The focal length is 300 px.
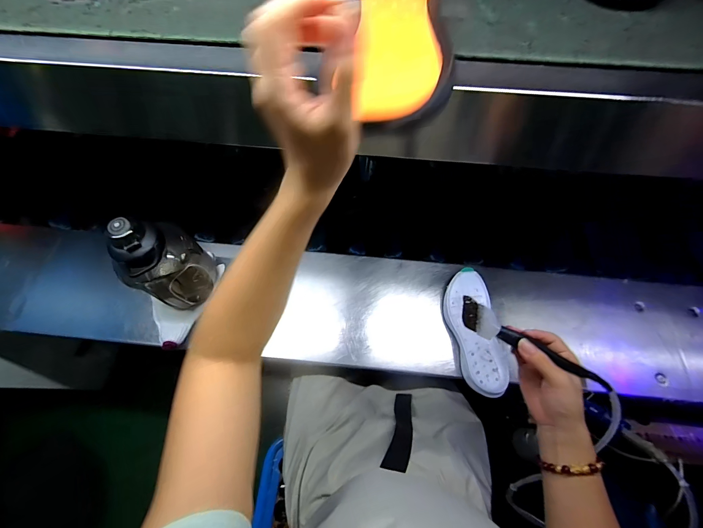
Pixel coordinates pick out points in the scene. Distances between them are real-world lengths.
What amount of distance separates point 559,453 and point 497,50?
0.436 m

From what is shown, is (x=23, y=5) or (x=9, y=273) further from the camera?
(x=9, y=273)

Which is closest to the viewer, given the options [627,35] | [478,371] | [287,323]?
[627,35]

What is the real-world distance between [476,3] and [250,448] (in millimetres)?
513

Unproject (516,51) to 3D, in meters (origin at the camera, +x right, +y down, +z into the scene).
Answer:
(0.171, -0.220, 0.309)

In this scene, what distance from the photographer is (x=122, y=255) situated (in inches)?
17.69

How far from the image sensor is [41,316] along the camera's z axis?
0.607m

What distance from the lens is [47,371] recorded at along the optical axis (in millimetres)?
823

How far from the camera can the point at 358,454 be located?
0.428 m

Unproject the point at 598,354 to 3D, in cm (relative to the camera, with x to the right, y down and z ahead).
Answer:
(48.1, 17.6, 58.3)

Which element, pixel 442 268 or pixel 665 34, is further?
pixel 442 268

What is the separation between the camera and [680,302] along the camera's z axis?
0.610m

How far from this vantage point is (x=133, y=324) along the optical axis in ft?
2.027

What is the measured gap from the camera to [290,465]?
490 millimetres

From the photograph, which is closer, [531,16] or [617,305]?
[531,16]

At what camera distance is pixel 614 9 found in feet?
1.075

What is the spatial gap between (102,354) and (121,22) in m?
1.112

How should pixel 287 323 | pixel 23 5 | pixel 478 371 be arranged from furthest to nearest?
1. pixel 287 323
2. pixel 478 371
3. pixel 23 5

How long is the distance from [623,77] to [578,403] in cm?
32.5

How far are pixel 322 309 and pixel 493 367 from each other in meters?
0.347

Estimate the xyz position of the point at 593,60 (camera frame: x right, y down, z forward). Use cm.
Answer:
(24.2, -20.3, 29.9)

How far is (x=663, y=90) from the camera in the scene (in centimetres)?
27.0

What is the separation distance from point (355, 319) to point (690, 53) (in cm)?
57.7
